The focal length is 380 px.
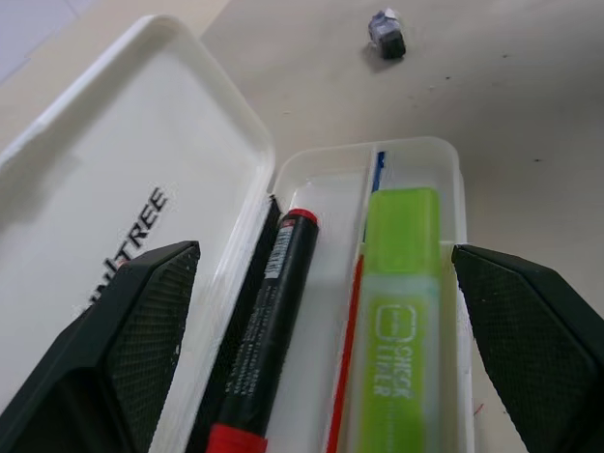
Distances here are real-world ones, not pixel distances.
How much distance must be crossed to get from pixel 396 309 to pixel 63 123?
0.121 meters

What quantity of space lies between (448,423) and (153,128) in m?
0.141

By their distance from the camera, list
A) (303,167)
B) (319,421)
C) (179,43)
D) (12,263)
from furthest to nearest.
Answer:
1. (303,167)
2. (179,43)
3. (319,421)
4. (12,263)

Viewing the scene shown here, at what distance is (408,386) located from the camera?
114mm

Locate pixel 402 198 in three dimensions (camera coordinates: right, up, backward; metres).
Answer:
(0.040, 0.011, -0.151)

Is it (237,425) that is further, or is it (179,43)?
(179,43)

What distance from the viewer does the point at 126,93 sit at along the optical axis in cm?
13.7

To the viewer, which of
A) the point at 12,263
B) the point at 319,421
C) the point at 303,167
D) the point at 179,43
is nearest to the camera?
the point at 12,263

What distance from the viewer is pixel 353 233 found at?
167 mm

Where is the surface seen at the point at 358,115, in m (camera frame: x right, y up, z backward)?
(0.033, 0.065, -0.225)

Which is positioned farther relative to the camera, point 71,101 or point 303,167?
point 303,167

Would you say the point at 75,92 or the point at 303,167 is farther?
the point at 303,167

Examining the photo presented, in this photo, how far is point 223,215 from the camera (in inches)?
6.79

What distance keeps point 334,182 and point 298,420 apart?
111 millimetres

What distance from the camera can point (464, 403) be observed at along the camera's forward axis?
110 millimetres

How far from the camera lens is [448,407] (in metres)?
0.110

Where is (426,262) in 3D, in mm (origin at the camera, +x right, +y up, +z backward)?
(44, -13, -136)

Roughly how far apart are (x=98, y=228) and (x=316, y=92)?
7.02 inches

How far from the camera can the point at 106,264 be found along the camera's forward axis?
120 mm

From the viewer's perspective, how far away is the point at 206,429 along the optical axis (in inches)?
4.87

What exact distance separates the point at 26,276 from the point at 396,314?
0.110 m

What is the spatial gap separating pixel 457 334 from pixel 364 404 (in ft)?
0.124

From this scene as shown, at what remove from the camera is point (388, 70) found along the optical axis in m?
0.243
